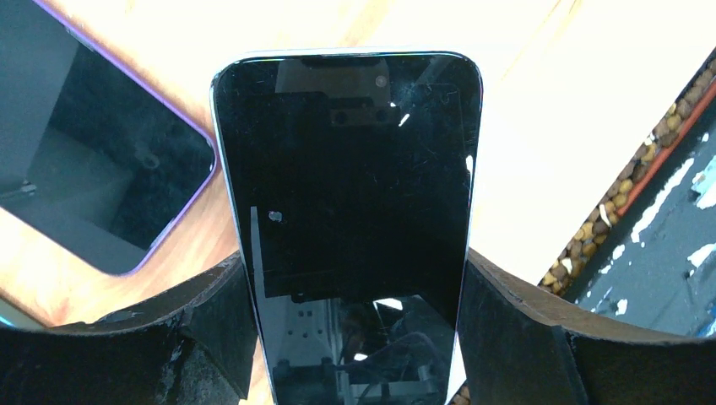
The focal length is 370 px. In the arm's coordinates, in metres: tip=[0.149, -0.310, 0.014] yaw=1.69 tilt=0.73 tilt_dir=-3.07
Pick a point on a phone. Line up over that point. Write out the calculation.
Phone: pixel (108, 159)
Spot straight below the gripper: (361, 248)
Offset right in the image ≈ -0.095 m
Offset up in the image ≈ 0.034 m
Image right, in the arm's axes = (cos(yaw), sin(yaw)) = (cos(1.69), sin(1.69)) = (-0.119, 0.993)
Image up, in the arm's axes = (-sin(yaw), cos(yaw)) = (-0.993, -0.119)
Move = offset right × image right + offset up × image up = -0.095 × (-0.119, 0.993) + 0.034 × (-0.993, -0.119) = (-0.022, -0.098) m
New position = tip + move = (0.149, -0.310) + (-0.022, -0.098) = (0.127, -0.408) m
Distance to move = √((-0.022)² + (-0.098)²) = 0.100 m
Already lined up (within 0.02 m)? 0.100 ≥ 0.02, so no
